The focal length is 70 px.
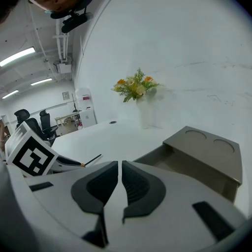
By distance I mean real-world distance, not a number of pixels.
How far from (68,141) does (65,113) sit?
17.019 ft

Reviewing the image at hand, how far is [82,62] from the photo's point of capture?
131.5 centimetres

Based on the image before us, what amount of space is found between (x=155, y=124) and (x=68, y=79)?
5.944 m

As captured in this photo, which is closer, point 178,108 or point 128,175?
point 128,175

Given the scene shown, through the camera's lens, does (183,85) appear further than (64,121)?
No

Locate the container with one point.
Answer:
(204, 157)

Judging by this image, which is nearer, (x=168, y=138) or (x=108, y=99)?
(x=168, y=138)

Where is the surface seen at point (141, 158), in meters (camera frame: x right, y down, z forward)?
(0.040, 0.084, 0.184)

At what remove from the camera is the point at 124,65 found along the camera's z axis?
18.06 inches

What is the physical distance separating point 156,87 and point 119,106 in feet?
1.301

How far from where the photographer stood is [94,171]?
0.072 meters

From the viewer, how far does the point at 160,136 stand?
33.4 centimetres

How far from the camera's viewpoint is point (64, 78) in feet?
11.235

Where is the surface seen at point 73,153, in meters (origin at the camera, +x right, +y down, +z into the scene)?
(-0.231, 0.127, 0.277)

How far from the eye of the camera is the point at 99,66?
2.427 ft

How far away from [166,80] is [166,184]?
0.400 m

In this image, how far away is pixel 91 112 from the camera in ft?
4.764

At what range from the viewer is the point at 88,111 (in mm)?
1413
